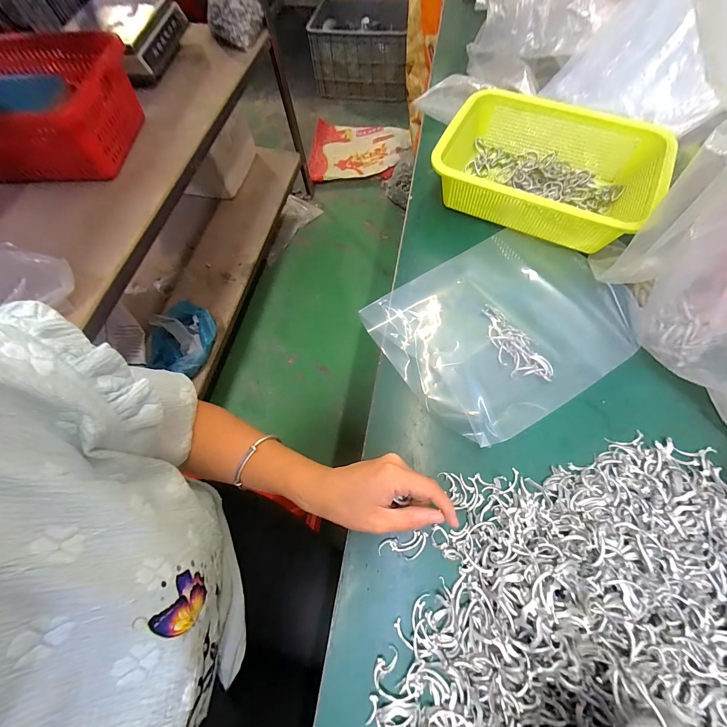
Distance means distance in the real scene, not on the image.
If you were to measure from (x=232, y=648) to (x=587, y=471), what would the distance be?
16.61 inches

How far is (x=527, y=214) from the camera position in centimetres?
39.3

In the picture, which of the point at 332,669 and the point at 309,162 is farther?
the point at 309,162

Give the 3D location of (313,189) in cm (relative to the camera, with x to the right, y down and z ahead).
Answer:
(-23.5, -82.0, 146.9)

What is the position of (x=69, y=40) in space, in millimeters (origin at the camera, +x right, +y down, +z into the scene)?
(-710, -781, 752)

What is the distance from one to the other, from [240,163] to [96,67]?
0.44m

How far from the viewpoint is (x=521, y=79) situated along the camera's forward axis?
1.552 feet

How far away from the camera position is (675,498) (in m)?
0.29

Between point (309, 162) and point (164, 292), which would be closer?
point (164, 292)

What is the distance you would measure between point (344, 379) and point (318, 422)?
18.2 centimetres

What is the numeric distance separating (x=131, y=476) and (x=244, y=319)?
111.3 centimetres

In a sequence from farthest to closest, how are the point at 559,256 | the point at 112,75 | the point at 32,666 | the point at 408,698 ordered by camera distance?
the point at 112,75 > the point at 559,256 > the point at 408,698 > the point at 32,666

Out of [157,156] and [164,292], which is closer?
[157,156]

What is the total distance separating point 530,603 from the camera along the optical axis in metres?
0.24

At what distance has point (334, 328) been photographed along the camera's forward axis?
1.20 metres

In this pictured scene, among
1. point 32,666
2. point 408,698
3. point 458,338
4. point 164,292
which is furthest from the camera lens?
point 164,292

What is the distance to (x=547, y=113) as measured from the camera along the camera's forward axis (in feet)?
1.41

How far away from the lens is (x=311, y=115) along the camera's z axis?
1.68 meters

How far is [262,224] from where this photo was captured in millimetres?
1161

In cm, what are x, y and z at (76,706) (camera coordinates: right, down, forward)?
(-15.2, 18.2, 16.5)

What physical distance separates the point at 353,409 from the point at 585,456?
79.8 cm

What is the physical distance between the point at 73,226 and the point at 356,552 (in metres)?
1.09

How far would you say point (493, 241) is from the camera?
1.403 ft
